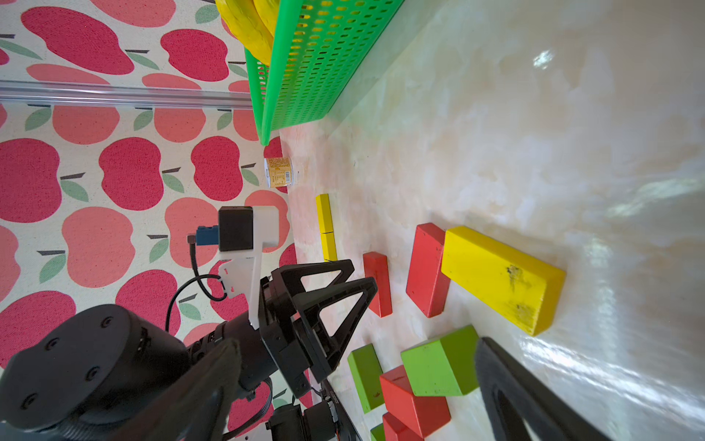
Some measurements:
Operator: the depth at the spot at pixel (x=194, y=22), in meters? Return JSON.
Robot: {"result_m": 0.514}
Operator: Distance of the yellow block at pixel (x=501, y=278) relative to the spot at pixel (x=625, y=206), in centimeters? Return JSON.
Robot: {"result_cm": 5.6}
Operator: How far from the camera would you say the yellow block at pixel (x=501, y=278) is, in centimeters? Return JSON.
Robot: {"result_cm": 12.9}
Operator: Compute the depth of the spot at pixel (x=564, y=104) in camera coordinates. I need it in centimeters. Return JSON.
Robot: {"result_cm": 10.8}
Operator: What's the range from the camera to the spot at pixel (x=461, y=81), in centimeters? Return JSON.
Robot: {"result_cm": 15.4}
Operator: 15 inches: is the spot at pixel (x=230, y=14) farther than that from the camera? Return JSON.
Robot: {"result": false}
